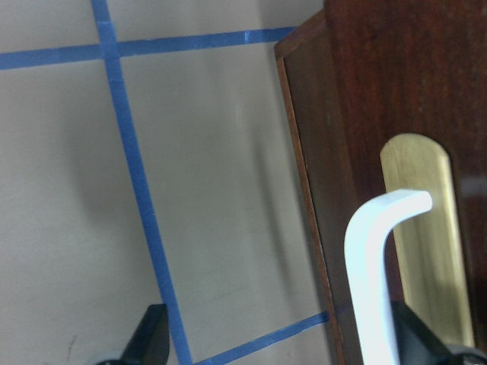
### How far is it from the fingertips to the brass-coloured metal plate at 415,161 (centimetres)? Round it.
The fingertips are 9 centimetres from the brass-coloured metal plate at 415,161.

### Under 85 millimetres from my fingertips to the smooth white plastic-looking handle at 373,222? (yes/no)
Yes.

